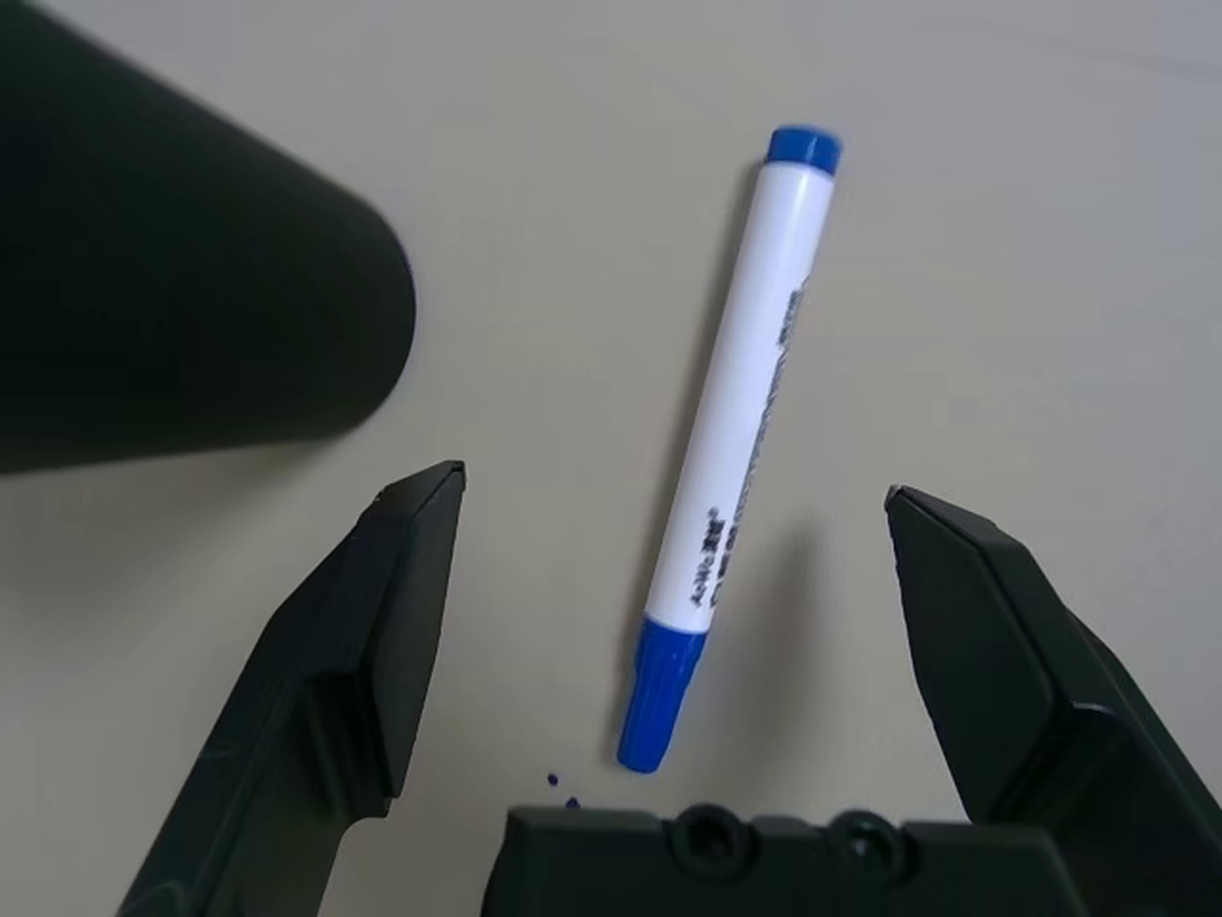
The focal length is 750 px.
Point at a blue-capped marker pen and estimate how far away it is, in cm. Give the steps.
Location: (791, 201)
Edges: (641, 770), (809, 129)
Apparent size = sqrt((809 - 641)**2 + (770 - 129)**2) = 663 px
True size ~ 13.2 cm
Distance = focal length * true size / apparent size = 750 * 13.2 / 663 = 14.9 cm
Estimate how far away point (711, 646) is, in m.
0.159
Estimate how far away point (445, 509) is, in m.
0.114
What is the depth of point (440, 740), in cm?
17.8
